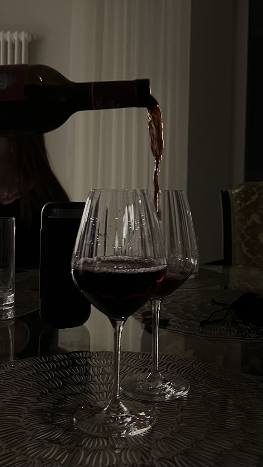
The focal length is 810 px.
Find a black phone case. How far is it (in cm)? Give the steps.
Location: (59, 266)
Edges: (58, 202), (63, 328)
Size in pixels = √((63 - 58)² + (328 - 202)²) = 126 px
Real size ≈ 15.9 cm
Depth = focal length · real size / size in pixels = 810 · 15.9 / 126 = 102.2 cm
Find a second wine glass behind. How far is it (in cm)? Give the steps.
Location: (172, 282)
Edges: (153, 400), (181, 192)
Size in pixels = √((181 - 153)² + (400 - 192)²) = 210 px
Real size ≈ 22.7 cm
Depth = focal length · real size / size in pixels = 810 · 22.7 / 210 = 87.6 cm
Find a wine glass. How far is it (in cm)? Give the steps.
Location: (118, 287)
Edges: (114, 434), (120, 191)
Size in pixels = √((120 - 114)² + (434 - 191)²) = 243 px
Real size ≈ 22.3 cm
Depth = focal length · real size / size in pixels = 810 · 22.3 / 243 = 74.3 cm
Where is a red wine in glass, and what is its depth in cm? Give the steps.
Location: (118, 284)
Edges: (75, 282), (160, 283)
Size in pixels = √((160 - 75)² + (283 - 282)²) = 85 px
Real size ≈ 7.9 cm
Depth = focal length · real size / size in pixels = 810 · 7.9 / 85 = 75.3 cm
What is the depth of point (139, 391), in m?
0.806
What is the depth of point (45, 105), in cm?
117.1
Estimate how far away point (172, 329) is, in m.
1.043
